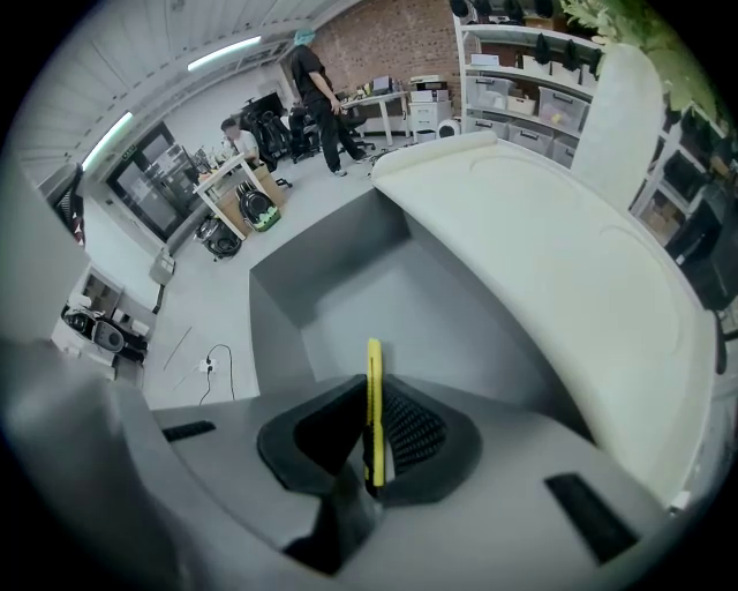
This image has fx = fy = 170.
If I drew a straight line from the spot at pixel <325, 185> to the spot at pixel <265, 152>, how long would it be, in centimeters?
Around 100.4 cm, point to point.
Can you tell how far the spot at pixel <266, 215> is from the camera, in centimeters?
Its depth is about 157.5 cm.
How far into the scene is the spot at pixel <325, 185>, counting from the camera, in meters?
1.874 m.
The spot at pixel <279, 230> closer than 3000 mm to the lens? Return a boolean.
True
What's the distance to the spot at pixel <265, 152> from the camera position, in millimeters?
I'd estimate 1690 mm.
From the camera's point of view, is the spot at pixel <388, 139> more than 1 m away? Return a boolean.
True
